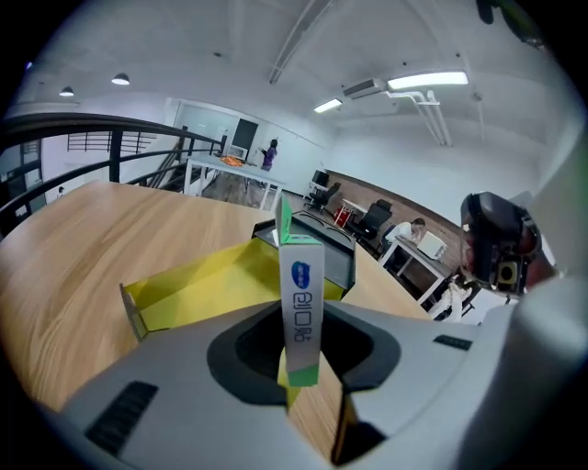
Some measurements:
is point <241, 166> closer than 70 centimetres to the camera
No.
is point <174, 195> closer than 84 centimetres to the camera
Yes.
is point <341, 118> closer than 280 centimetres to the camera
No.
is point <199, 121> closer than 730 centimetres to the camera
Yes.
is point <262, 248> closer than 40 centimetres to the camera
Yes.
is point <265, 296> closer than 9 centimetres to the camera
No.
